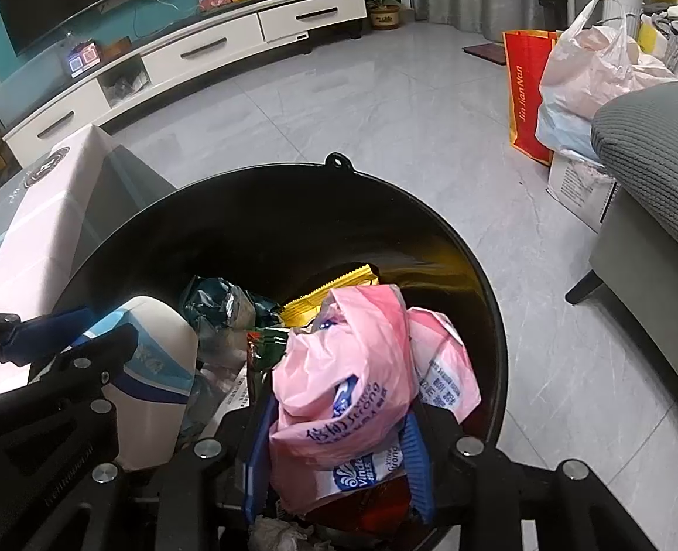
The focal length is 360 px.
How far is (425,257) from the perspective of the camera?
0.176m

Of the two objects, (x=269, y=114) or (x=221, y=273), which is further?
(x=269, y=114)

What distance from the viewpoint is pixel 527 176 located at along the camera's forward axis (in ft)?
2.611

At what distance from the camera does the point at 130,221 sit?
0.188 meters

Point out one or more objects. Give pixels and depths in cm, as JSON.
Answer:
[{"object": "crumpled tissue", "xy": [288, 547], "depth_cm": 13.9}, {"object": "TV cabinet", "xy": [205, 48], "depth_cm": 139.5}, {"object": "black round trash bin", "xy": [240, 183], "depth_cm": 20.6}, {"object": "red tote", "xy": [522, 95], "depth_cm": 74.4}, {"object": "crumpled pink plastic wrapper", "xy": [346, 376], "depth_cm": 9.0}]

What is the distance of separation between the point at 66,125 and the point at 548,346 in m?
2.011

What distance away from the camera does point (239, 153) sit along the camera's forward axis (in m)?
1.057

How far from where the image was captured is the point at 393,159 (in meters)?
0.911

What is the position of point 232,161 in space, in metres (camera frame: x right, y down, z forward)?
(-0.325, -0.351, 1.035)

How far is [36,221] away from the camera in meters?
0.249

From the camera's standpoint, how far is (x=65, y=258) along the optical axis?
0.757 feet

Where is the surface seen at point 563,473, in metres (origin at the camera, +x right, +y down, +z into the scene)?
(0.049, 0.043, 0.059)

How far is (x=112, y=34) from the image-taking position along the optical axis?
125.0cm

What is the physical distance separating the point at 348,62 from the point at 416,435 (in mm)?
1667

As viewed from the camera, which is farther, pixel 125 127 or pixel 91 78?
pixel 125 127

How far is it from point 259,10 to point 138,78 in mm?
669

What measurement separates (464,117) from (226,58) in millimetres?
1196

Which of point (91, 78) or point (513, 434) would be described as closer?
point (513, 434)
